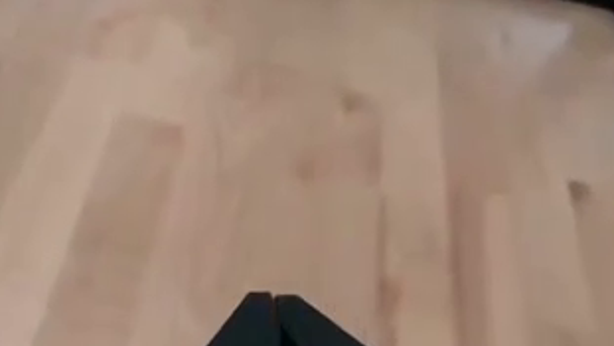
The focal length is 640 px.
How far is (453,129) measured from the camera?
506mm

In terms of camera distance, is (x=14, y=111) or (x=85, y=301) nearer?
(x=85, y=301)

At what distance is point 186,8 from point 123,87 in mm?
110

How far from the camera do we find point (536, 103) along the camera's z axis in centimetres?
55.2

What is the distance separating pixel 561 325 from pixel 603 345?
0.085 ft

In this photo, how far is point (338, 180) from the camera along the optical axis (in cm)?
44.3

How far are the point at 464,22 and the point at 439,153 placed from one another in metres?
0.174

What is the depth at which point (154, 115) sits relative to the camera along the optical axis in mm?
441

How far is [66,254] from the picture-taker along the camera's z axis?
1.158 ft

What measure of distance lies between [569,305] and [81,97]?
0.348m

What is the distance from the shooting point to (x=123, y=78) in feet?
1.502

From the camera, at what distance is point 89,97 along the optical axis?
0.437 metres

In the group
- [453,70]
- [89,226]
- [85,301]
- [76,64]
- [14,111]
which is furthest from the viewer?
[453,70]

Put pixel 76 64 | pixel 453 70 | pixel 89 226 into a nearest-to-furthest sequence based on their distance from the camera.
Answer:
1. pixel 89 226
2. pixel 76 64
3. pixel 453 70

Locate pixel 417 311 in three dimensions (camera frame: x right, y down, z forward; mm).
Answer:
(65, 83, 390)

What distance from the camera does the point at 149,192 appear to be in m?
0.397

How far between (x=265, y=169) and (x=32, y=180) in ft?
0.498

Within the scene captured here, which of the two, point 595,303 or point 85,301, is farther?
point 595,303

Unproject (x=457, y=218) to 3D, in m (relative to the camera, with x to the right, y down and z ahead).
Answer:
(0.099, 0.031, 0.448)

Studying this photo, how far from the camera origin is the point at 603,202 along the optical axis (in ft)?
1.616

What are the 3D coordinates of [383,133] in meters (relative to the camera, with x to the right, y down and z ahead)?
(0.054, -0.028, 0.486)

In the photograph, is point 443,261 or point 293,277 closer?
point 293,277

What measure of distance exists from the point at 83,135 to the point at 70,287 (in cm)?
11.7
